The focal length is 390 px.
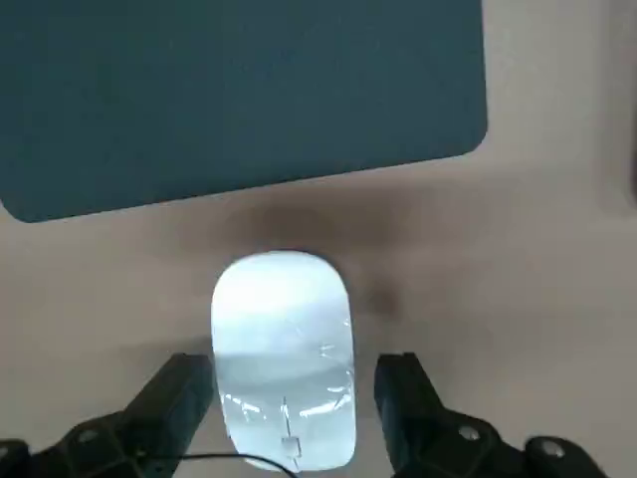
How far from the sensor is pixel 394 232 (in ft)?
0.518

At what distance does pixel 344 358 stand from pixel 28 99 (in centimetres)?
16.2

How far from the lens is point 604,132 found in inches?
5.59

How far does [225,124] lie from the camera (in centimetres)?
15.0

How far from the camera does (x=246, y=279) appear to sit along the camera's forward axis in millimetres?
146

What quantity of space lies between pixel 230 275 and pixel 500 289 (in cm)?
11.1

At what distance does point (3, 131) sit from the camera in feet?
0.515

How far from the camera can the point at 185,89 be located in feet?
0.483

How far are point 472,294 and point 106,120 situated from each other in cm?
16.6

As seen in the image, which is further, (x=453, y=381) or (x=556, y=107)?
(x=453, y=381)

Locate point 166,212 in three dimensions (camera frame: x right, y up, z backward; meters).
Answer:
(-0.065, 0.013, -0.162)

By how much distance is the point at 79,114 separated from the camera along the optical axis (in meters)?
0.153

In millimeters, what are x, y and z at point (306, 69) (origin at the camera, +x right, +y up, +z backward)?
(-6, 65, -143)

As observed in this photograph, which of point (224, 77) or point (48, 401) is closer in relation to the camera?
point (224, 77)

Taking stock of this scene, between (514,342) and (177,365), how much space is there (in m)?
0.138

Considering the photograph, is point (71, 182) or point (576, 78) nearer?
point (576, 78)

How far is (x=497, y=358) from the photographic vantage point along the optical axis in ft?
0.558

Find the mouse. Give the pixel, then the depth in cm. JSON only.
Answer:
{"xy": [284, 363], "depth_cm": 15.0}
